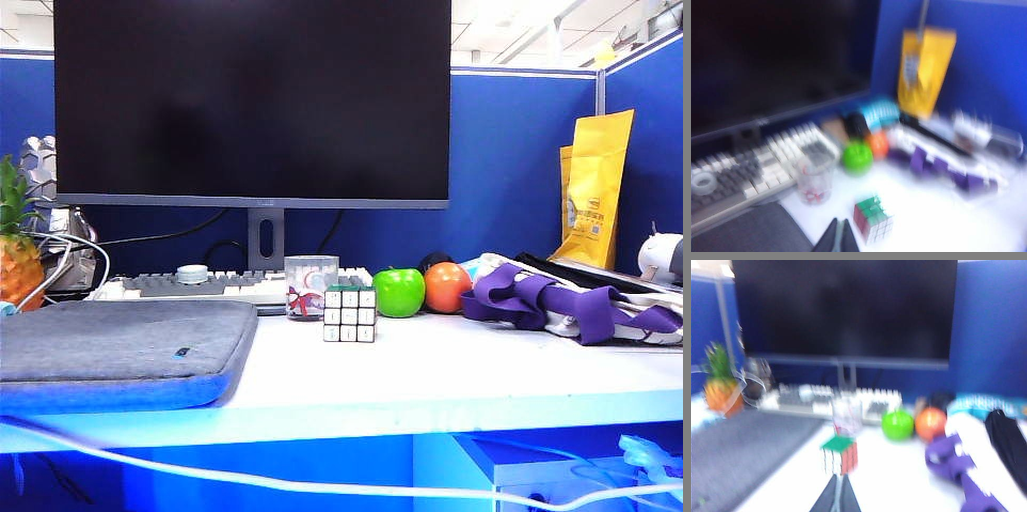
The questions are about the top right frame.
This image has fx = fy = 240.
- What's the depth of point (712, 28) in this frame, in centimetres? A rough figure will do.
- 35 cm
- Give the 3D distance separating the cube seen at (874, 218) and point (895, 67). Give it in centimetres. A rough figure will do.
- 63 cm
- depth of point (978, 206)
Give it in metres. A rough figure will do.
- 0.55 m
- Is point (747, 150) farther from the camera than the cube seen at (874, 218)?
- yes
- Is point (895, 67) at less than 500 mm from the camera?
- no
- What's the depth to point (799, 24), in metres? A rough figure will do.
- 0.44 m
